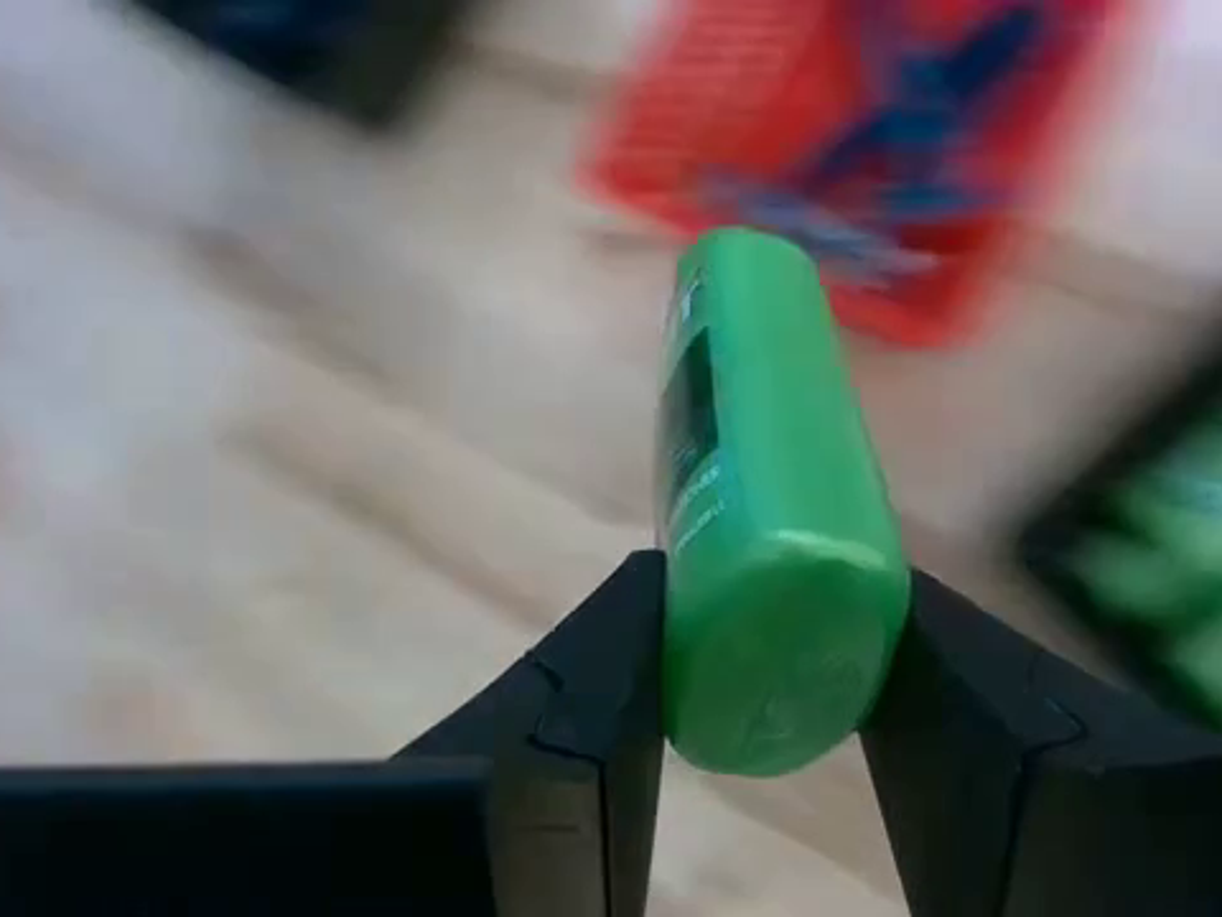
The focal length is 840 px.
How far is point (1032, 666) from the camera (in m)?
0.07
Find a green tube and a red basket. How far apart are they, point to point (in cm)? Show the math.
Green tube: at (790, 571), depth ≈ 7.7 cm
Red basket: at (744, 90), depth ≈ 26.3 cm
Difference in the image plane ≈ 12.7 cm
Depth difference = 26.3 - 7.7 = 18.6 cm
Total distance = sqrt(difference in the image plane^2 + depth difference^2) = sqrt(12.7^2 + 18.6^2) = 22.5 cm
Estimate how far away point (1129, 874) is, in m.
0.05
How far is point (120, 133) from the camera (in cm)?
35.5
